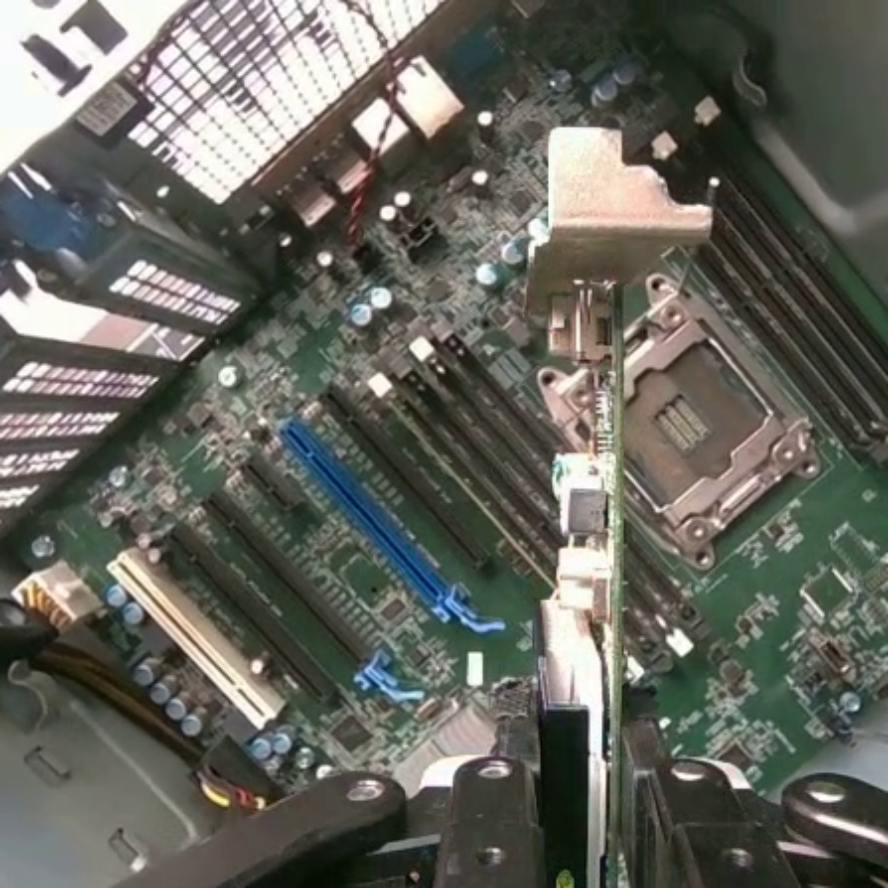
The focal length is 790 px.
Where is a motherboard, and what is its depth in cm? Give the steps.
Location: (318, 541)
Edge pixels: (265, 765), (821, 232)
Apparent size = √((821 - 265)² + (765 - 232)²) = 770 px
True size ≈ 30.4 cm
Distance = focal length × true size / apparent size = 790 × 30.4 / 770 = 31.2 cm
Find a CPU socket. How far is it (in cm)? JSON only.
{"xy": [716, 432], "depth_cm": 30.8}
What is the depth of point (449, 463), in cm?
27.4
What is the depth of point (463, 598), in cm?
31.1
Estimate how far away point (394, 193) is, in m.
0.295
